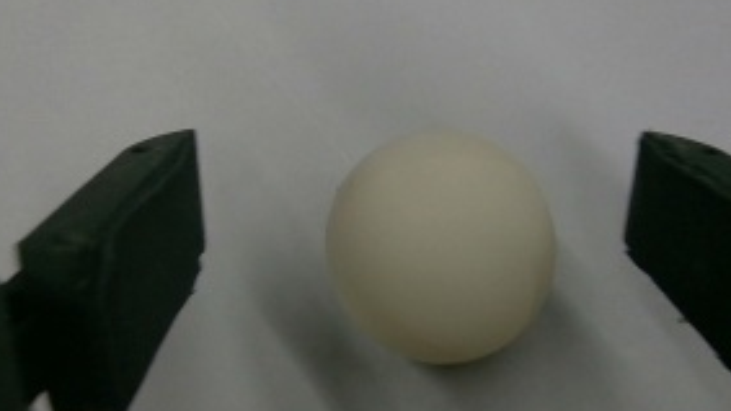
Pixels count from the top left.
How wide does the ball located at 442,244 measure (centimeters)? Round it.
4 centimeters.

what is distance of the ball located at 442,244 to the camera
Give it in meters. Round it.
0.08 meters.

